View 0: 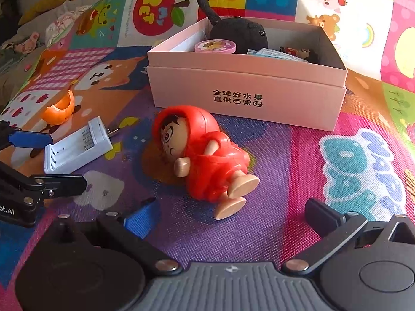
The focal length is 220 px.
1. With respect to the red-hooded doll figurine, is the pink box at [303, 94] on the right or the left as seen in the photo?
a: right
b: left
a
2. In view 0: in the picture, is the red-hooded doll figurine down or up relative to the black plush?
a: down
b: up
a
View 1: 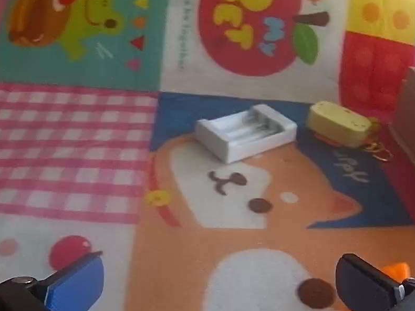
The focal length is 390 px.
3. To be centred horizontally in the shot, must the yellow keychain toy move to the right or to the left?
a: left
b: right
a
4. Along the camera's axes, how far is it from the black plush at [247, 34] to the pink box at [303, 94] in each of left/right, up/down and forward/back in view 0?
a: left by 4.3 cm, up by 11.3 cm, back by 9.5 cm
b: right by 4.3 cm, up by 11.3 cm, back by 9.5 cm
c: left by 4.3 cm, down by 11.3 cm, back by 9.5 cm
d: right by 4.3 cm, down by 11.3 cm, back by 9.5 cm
d
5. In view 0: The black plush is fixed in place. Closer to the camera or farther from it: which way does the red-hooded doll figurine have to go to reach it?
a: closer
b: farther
b
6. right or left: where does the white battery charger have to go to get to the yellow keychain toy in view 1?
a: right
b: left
a
